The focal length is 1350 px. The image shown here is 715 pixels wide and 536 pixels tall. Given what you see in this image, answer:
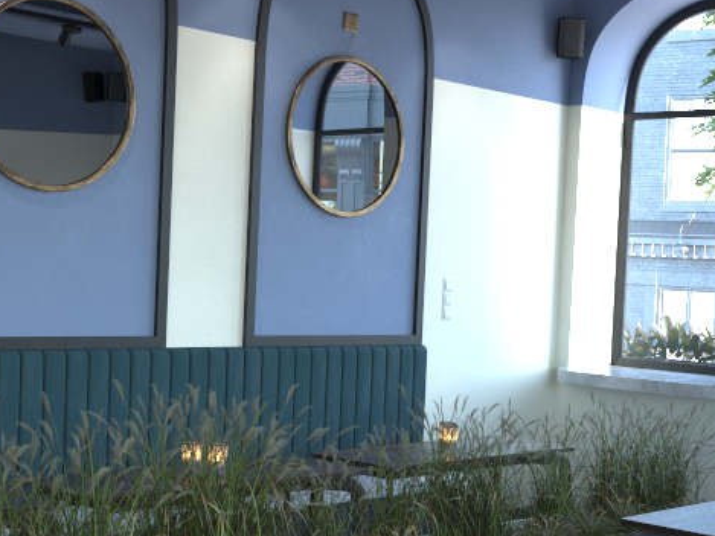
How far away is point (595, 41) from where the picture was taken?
8.55 metres

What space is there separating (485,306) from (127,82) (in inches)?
110

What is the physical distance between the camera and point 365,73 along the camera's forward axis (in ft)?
24.3

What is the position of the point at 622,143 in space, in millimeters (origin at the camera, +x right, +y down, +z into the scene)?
(1767, -829, 8937)

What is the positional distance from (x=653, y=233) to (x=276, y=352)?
3.05m

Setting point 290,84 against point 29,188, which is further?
point 290,84

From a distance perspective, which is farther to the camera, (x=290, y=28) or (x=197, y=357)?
(x=290, y=28)

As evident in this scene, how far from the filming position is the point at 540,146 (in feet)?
27.9

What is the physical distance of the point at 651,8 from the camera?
8527mm

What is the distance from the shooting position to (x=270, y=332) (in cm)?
700

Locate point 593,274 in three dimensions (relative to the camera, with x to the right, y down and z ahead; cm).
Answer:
(155, 4, 876)

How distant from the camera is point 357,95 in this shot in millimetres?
7359

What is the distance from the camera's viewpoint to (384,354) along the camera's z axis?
7475 mm

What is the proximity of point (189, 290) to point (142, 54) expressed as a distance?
113 centimetres

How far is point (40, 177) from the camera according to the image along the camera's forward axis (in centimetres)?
605

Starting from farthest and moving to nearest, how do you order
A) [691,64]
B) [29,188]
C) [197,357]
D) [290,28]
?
[691,64] > [290,28] > [197,357] > [29,188]

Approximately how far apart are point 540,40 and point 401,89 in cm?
131

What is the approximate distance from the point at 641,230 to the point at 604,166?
0.49 meters

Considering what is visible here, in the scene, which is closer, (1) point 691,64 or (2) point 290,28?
(2) point 290,28

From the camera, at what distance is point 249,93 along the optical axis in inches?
270

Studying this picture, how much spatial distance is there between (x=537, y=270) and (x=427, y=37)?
171cm

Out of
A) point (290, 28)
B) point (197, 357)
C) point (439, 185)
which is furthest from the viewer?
point (439, 185)

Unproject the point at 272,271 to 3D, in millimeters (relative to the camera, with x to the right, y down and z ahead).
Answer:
(-432, 22, 6995)
